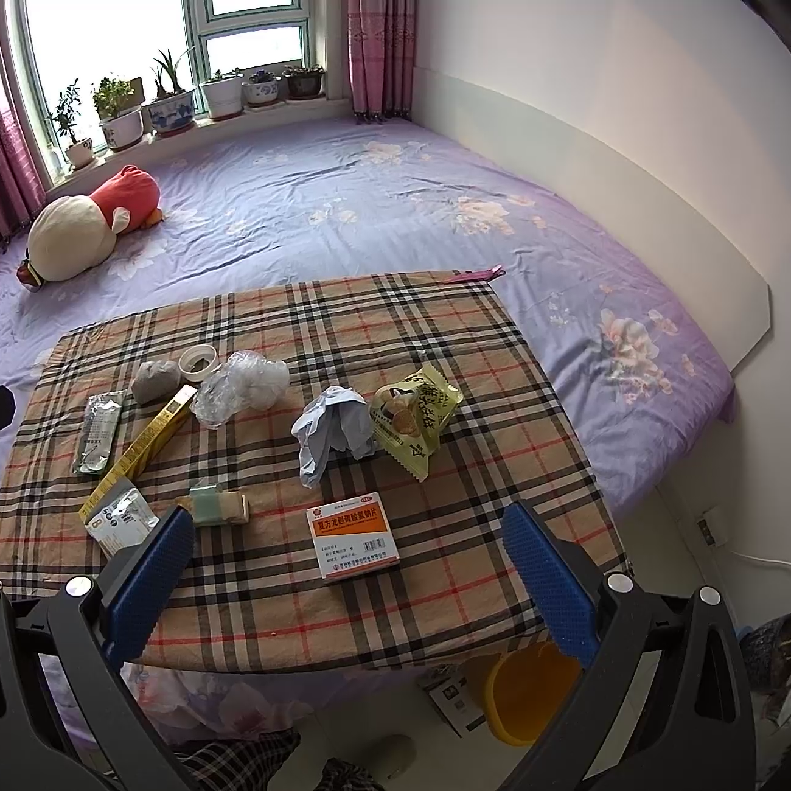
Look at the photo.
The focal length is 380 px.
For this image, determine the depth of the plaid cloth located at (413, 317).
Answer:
Around 37.8 centimetres.
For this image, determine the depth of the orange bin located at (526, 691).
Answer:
Around 56.2 centimetres.
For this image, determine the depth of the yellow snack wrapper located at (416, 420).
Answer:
Around 25.4 centimetres.
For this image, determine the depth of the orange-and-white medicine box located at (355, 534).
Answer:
Around 22.7 centimetres.
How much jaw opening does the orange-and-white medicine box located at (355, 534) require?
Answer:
5.0 centimetres or so.
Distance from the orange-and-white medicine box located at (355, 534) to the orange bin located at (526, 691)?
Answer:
74.5 centimetres or so.
